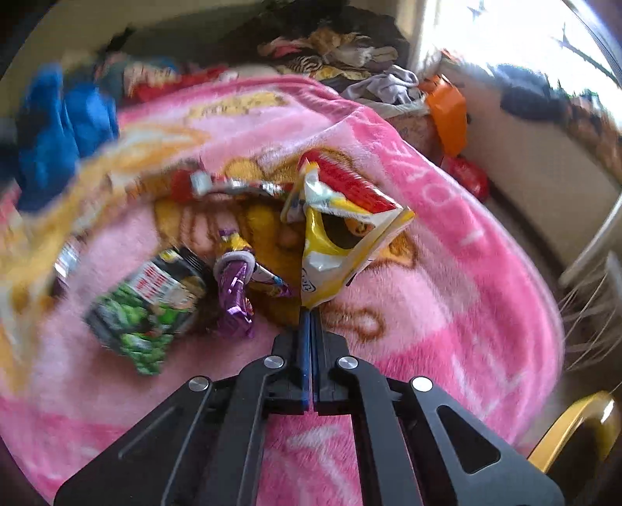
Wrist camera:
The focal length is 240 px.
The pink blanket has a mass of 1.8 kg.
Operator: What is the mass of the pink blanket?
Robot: The pink blanket has a mass of 1.8 kg.
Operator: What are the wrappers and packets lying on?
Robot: They are lying on a soft, fuzzy pink blanket.
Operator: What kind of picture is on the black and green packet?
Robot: It has a picture of green pieces printed on a dark background.
Operator: nearer the camera? the purple wrapper at pixel (233, 299) or the silver-red wrapper at pixel (233, 187)
Robot: purple wrapper
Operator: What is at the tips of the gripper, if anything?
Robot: The tips are at the bottom edge of a yellow, white and red packet, but it isn't clear whether they are gripping it.
